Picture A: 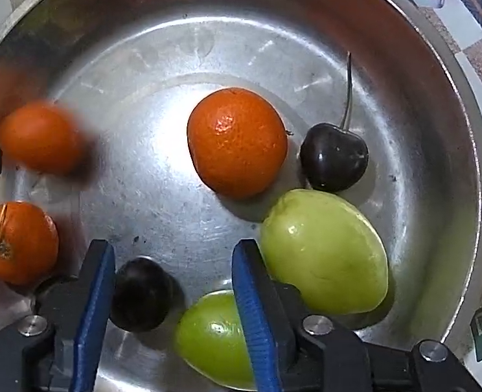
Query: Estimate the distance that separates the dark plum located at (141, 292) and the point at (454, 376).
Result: Straight-line distance, the dark plum located at (141, 292) to the point at (454, 376): 11.3 centimetres.
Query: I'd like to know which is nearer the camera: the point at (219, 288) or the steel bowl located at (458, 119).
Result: Measured from the camera, the closer of the point at (219, 288) and the steel bowl located at (458, 119) is the steel bowl located at (458, 119).
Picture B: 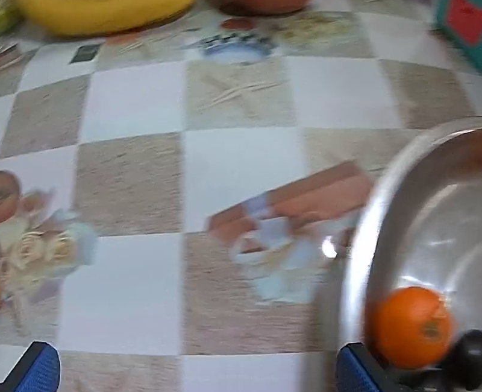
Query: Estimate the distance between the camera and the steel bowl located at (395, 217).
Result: The camera depth at the steel bowl located at (395, 217) is 16.3 centimetres.
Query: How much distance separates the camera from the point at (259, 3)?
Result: From the lens, the point at (259, 3) is about 24.7 centimetres away.
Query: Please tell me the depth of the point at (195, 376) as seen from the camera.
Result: The distance from the camera to the point at (195, 376) is 15.4 centimetres.
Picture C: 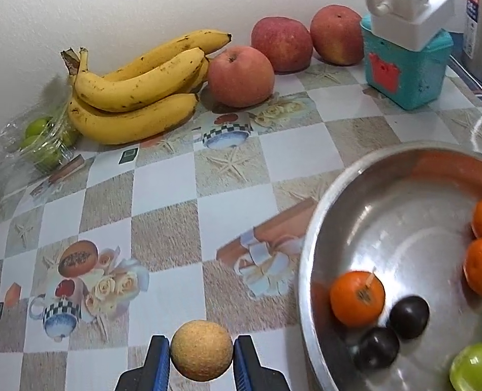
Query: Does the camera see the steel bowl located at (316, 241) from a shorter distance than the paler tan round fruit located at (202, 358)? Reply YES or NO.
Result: NO.
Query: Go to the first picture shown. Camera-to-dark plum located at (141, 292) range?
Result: The distance between the lens and the dark plum located at (141, 292) is 14.5 centimetres.
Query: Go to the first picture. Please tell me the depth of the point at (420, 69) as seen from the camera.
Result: The range from the camera to the point at (420, 69) is 14.0 centimetres.
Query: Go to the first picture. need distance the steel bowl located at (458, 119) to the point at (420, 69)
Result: The point at (420, 69) lies at a distance from the steel bowl located at (458, 119) of about 2.5 centimetres.
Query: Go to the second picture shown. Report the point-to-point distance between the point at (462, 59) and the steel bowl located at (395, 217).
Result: The direct distance between the point at (462, 59) and the steel bowl located at (395, 217) works out to 18.1 centimetres.
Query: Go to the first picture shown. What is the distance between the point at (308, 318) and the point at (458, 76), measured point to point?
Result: As the crow flies, the point at (308, 318) to the point at (458, 76) is 10.7 centimetres.
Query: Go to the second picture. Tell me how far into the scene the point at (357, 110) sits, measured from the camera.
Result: The point at (357, 110) is at a depth of 21.7 centimetres.
